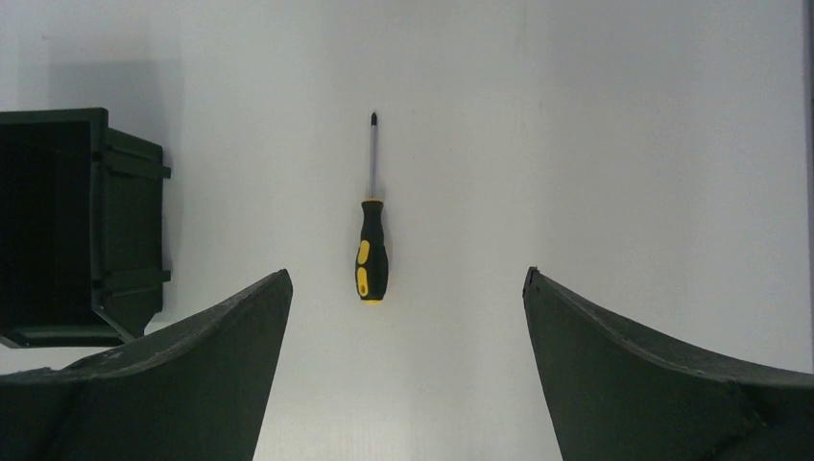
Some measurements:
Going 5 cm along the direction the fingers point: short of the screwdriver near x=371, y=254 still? Yes
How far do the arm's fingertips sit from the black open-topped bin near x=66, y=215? 37.3 cm
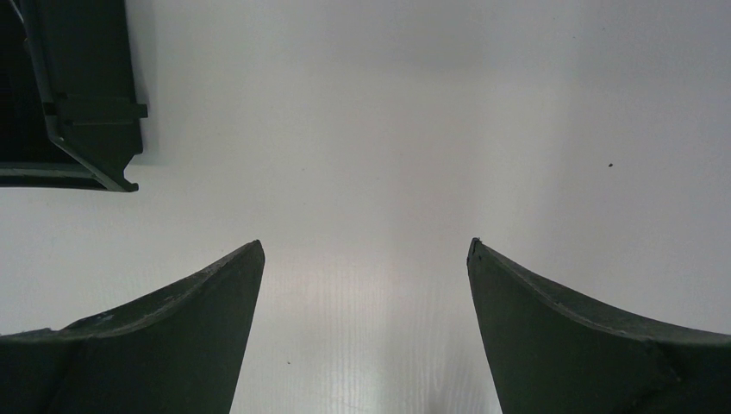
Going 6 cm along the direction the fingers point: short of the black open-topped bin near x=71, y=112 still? Yes
